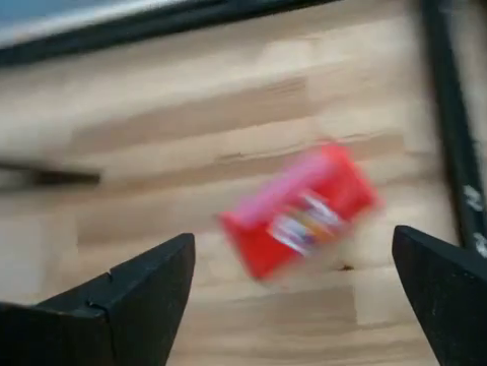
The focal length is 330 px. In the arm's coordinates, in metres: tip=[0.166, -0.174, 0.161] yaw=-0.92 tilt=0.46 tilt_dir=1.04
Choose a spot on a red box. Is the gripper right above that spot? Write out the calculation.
Red box: pixel (291, 219)
Going straight down, the gripper lands at: (303, 228)
Error right in the picture ≈ -0.006 m
Error up in the picture ≈ 0.004 m
Picture right, in the arm's axes = (cos(yaw), sin(yaw)) = (cos(-0.92), sin(-0.92)) = (0.606, -0.796)
Picture up, in the arm's axes = (-sin(yaw), cos(yaw)) = (0.796, 0.606)
Move = error right × picture right + error up × picture up = -0.006 × (0.606, -0.796) + 0.004 × (0.796, 0.606) = (0.000, 0.007) m
Target = tip + move = (0.166, -0.174) + (0.000, 0.007) = (0.166, -0.167) m
Distance to move = √(0.000² + 0.007²) = 0.007 m
Lined up (within 0.02 m)? 0.007 < 0.02, so yes
